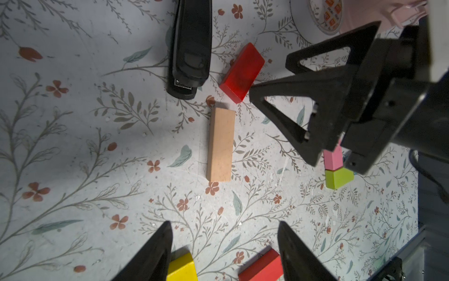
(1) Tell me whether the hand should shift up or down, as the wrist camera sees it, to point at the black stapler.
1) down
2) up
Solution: 2)
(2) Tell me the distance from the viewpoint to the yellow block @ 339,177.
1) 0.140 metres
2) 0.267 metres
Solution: 2)
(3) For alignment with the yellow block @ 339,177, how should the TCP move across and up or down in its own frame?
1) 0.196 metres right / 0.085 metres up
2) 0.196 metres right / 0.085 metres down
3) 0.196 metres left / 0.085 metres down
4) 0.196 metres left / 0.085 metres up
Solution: 2)
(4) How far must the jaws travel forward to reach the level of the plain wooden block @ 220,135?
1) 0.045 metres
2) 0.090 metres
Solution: 2)
